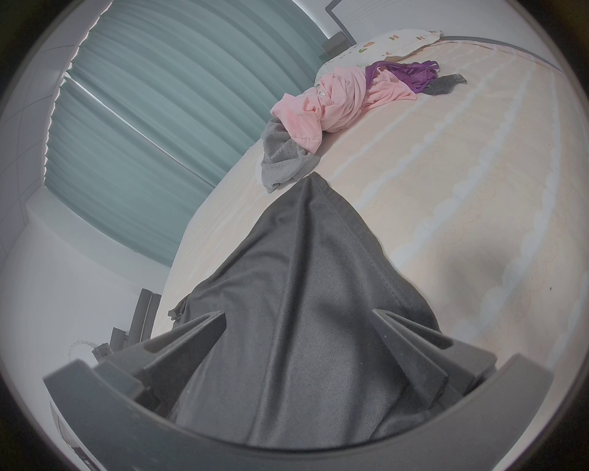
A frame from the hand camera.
(1) Find the real distance, not the image one, between pixel <374, 300> and pixel <272, 220>. (Unit: meters) Roughly is fine. Digits only.
Solution: 0.19
(2) Straight-line distance, pixel <168, 258> to pixel <361, 152> in meters? Roughly is fine. Digits only.
Solution: 2.66
(3) How far is pixel <367, 114> from me, looking through this camera in meters? Roughly is fine. Digits only.
Solution: 0.26
(4) Answer this for the image: pixel <218, 130> closer to the camera than pixel <272, 220>? (Y/N)
Solution: N
